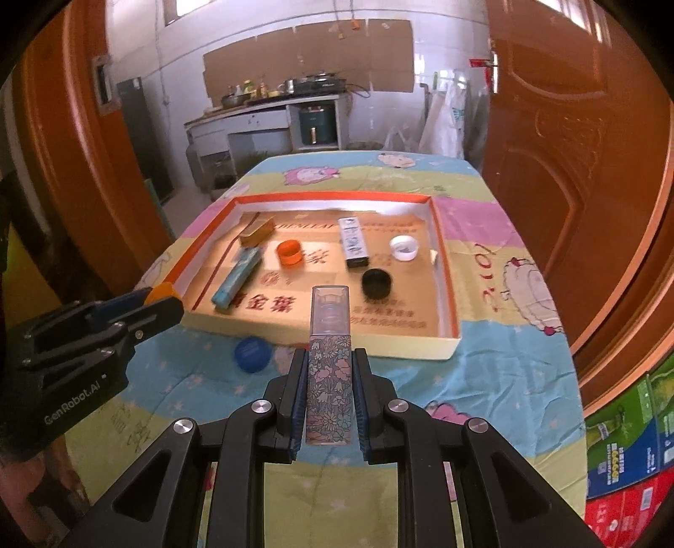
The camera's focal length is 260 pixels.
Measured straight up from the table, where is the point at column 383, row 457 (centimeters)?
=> 10.3cm.
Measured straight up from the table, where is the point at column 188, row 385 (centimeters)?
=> 0.0cm.
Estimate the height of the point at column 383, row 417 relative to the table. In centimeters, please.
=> 10.4cm.
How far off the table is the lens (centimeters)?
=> 18.8cm.
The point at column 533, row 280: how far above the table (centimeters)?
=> 0.0cm.
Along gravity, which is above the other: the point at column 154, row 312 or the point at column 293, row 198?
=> The point at column 154, row 312.
